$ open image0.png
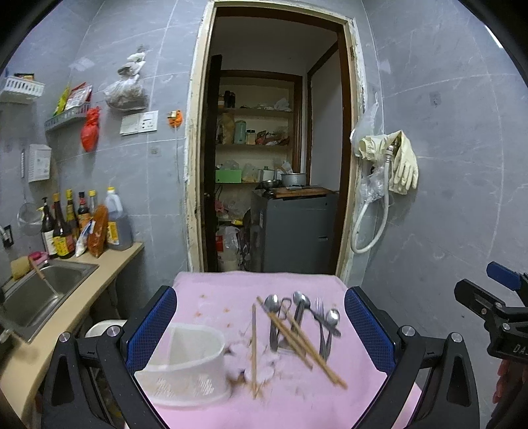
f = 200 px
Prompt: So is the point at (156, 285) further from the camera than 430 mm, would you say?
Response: yes

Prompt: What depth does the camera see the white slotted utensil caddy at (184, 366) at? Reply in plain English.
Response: Looks like 171 mm.

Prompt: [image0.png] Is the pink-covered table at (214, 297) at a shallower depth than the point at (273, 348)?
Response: no

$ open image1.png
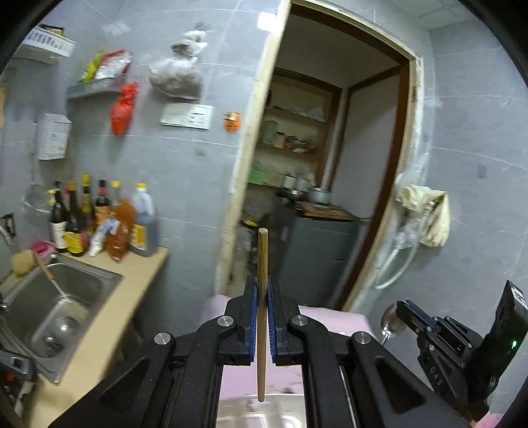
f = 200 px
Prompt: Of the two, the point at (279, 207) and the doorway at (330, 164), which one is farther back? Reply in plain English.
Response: That would be the doorway at (330, 164).

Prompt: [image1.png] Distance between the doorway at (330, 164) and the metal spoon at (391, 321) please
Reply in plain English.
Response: 1921 mm or so.

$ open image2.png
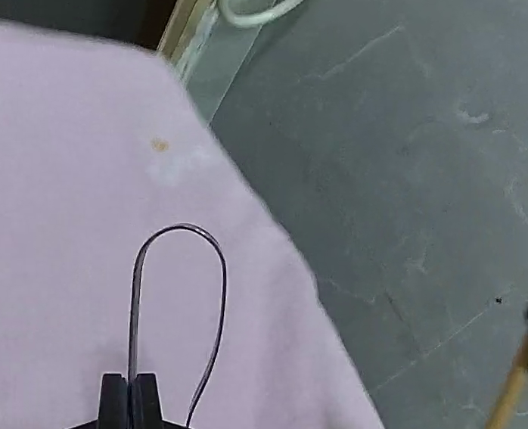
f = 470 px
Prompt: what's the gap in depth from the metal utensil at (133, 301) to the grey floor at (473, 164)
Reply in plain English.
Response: Roughly 347 mm.

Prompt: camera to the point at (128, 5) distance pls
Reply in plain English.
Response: About 1072 mm from the camera.

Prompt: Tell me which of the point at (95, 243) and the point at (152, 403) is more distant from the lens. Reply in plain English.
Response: Farther: the point at (95, 243)

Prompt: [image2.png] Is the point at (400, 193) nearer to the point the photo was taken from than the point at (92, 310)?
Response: no

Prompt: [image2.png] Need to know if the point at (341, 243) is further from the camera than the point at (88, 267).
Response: yes

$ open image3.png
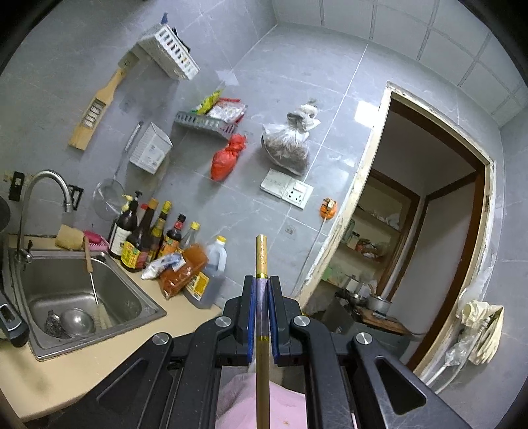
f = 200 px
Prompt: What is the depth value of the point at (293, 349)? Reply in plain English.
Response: It's about 68 mm away.

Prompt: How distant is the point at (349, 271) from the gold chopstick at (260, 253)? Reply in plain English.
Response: I'd say 2016 mm.

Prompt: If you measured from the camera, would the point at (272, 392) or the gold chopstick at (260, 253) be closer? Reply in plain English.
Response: the gold chopstick at (260, 253)

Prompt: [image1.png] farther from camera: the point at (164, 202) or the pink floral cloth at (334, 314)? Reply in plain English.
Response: The point at (164, 202) is further away.

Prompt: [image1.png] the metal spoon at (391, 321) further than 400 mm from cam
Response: no

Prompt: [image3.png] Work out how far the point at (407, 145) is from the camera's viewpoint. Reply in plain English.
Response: 1443 mm from the camera.

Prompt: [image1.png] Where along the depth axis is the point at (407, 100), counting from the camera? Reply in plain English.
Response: Depth: 653 mm.

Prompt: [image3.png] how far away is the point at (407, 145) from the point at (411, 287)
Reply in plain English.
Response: Close to 1296 mm.

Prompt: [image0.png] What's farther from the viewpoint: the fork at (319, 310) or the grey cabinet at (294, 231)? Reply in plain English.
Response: It's the grey cabinet.

